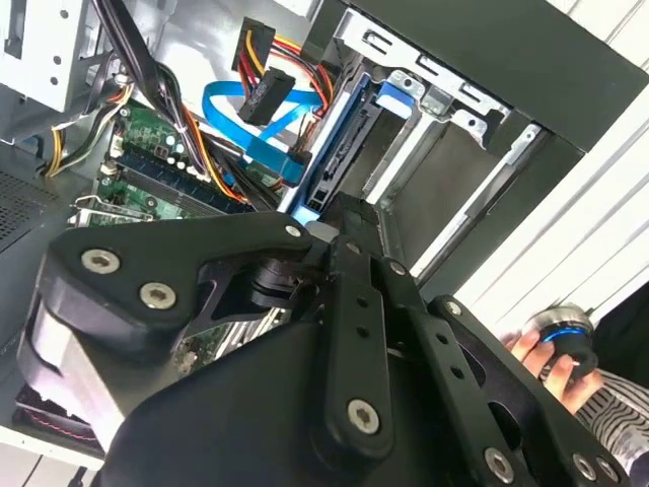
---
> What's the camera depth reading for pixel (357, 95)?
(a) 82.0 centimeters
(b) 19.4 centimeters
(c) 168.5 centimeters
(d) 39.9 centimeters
b
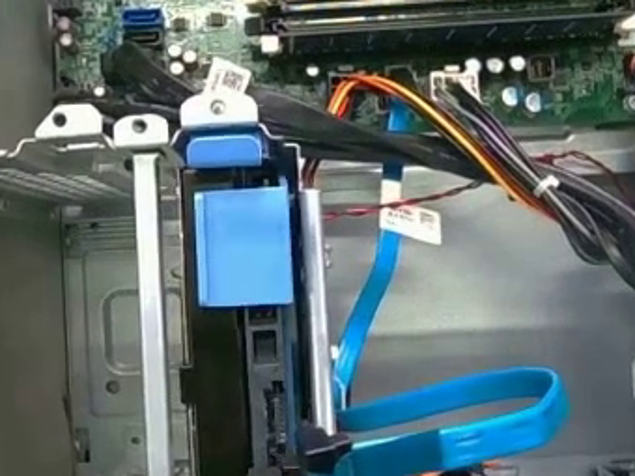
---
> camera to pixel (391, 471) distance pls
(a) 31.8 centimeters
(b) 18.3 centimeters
b
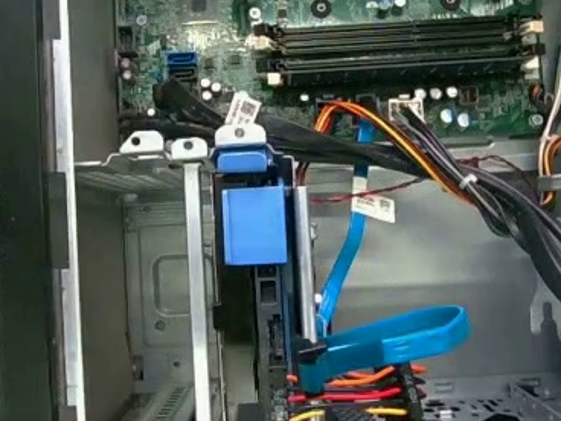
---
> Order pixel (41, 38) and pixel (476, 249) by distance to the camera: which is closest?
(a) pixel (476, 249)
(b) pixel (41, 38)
b
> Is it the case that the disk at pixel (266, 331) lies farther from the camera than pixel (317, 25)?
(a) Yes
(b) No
b
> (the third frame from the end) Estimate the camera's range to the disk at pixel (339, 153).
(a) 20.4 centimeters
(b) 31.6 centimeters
a
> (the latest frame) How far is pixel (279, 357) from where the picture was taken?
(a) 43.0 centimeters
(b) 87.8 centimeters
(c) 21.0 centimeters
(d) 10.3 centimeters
c
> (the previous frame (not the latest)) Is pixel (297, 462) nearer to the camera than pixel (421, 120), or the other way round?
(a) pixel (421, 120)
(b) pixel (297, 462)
b
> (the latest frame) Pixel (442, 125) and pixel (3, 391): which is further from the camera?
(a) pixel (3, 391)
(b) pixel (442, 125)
b
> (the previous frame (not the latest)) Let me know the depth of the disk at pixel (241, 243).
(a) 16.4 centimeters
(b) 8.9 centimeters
a
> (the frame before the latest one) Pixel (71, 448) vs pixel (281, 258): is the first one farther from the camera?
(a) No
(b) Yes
b
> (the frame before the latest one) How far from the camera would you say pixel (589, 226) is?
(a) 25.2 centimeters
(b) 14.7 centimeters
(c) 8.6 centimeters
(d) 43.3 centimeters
a
